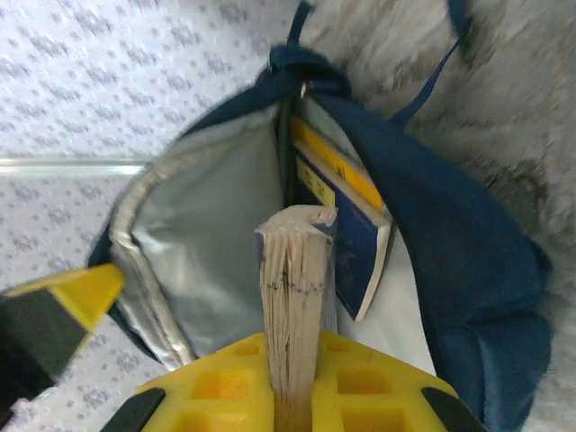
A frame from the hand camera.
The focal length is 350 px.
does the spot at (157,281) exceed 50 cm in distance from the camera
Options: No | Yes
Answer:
No
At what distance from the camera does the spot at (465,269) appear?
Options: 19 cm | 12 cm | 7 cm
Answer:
19 cm
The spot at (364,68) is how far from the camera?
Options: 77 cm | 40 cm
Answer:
40 cm
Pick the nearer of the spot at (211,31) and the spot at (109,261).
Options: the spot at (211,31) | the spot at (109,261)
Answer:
the spot at (109,261)
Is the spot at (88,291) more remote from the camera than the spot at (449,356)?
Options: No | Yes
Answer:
Yes
